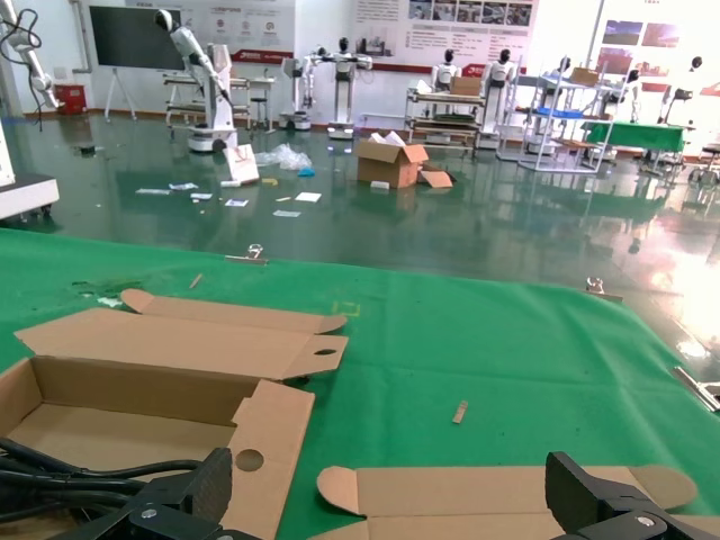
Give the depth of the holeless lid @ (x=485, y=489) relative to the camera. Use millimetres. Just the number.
354
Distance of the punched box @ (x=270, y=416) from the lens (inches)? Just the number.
13.5
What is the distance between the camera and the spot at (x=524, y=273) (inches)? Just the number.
100.7
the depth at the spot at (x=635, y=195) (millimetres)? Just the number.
4179
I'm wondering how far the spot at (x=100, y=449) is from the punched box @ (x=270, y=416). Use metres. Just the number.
0.158
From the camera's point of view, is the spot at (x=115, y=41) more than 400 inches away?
no
